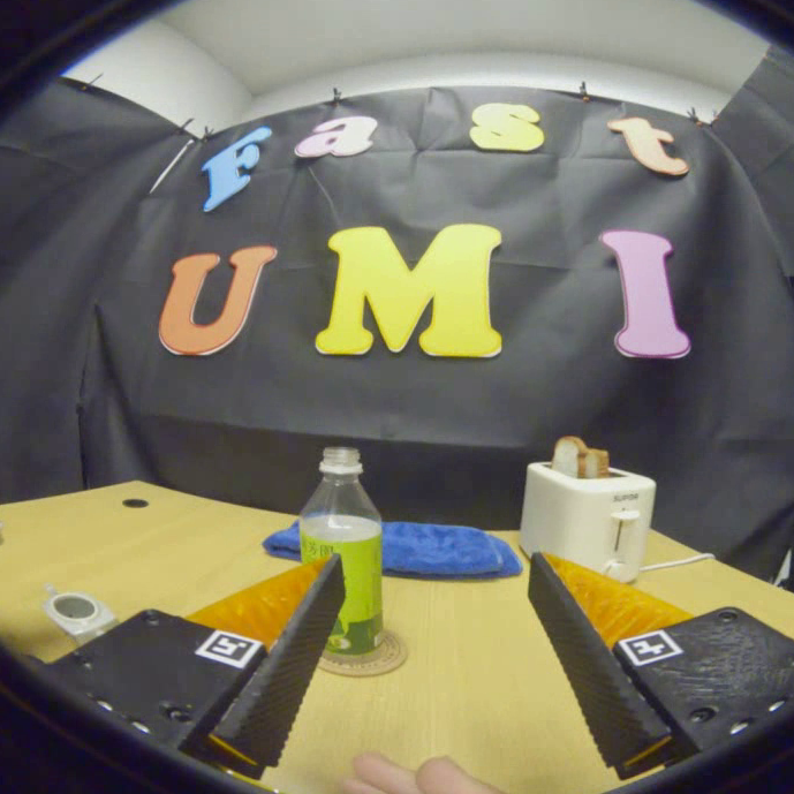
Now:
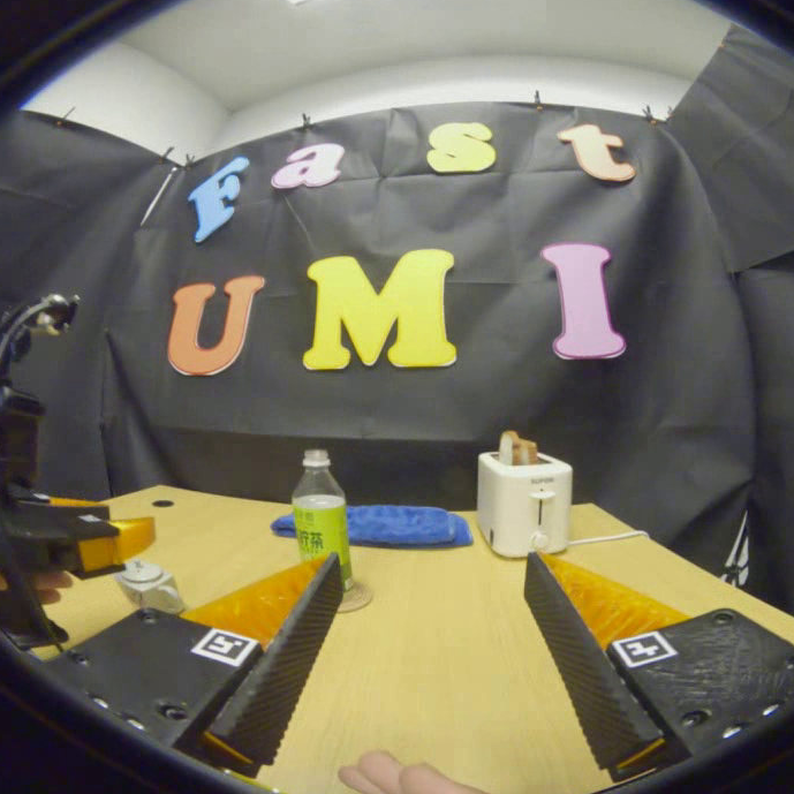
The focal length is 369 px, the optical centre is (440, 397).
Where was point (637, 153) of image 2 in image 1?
[689, 150]
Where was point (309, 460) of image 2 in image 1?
[329, 464]
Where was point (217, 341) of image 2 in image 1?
[215, 317]
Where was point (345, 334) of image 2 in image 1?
[368, 314]
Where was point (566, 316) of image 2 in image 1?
[628, 308]
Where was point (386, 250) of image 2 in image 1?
[422, 223]
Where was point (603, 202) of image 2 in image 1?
[658, 194]
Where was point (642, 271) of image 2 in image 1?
[700, 268]
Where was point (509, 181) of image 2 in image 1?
[559, 164]
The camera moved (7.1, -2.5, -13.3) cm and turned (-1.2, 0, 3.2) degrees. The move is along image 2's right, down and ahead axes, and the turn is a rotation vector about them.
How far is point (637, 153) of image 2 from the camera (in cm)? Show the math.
Same point in image 1: (689, 150)
Lens distortion: too large to triangulate
Estimated depth ≈ 75.1 cm
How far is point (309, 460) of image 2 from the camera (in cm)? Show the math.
Same point in image 1: (329, 464)
Lens distortion: too large to triangulate
Estimated depth ≈ 38.4 cm
